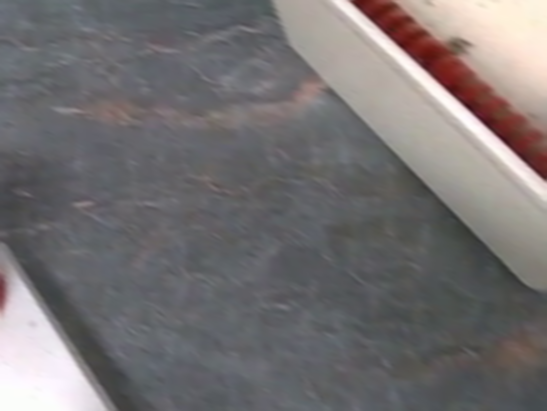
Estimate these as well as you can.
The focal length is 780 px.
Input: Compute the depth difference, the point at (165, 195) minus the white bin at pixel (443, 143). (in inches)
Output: 2.3
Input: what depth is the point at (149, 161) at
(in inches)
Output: 11.0
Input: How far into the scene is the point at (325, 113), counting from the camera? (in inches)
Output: 11.0
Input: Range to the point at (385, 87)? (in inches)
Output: 8.8
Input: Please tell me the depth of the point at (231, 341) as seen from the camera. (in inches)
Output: 9.8
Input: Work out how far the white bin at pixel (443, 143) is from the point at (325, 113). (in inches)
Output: 2.8
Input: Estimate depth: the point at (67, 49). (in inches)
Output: 12.0
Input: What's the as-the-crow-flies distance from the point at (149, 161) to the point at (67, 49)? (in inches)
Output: 2.6
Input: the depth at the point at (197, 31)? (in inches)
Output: 11.8
